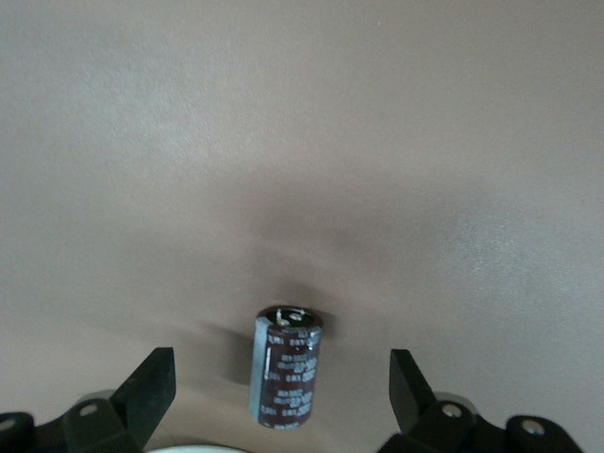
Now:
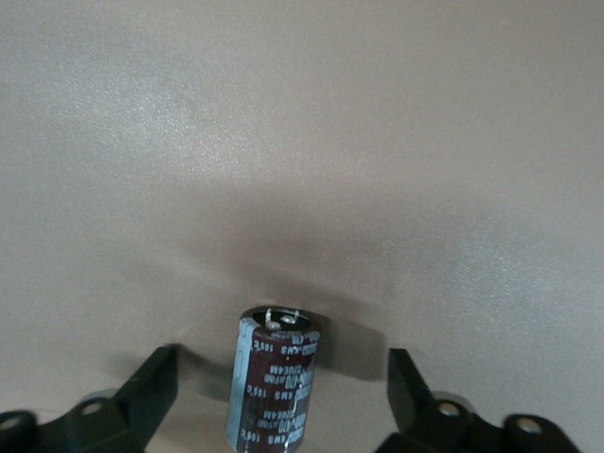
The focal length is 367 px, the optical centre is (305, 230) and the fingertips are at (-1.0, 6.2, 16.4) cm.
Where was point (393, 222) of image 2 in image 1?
[389, 208]
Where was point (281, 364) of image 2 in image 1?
[290, 353]
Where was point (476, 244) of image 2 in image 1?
[473, 228]
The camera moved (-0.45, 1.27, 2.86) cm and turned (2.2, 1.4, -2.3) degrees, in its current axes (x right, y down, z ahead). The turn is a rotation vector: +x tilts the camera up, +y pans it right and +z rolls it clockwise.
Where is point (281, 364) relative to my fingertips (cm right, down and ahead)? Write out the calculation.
Same point in image 1: (290, 353)
Lens distortion: small
Without the rotation = (290, 353) rotated by (-2.2, -1.4, 2.3) degrees = (275, 368)
Parallax in x = 275 - 281 = -6 px, too small to triangulate
Depth by eye: about 12.2 cm
Right of the camera = (x - centre x) * depth / focal length = (281 - 305) * 12.2 / 367 = -0.8 cm
Down from the camera = (y - centre y) * depth / focal length = (364 - 230) * 12.2 / 367 = 4.5 cm
From the fingertips = (right, down, depth) - fingertips = (-0.8, 4.5, 12.2) - (-1.0, 6.2, 16.4) = (0.2, -1.7, -4.2) cm
If I closed now, would that point be between the fingertips? no
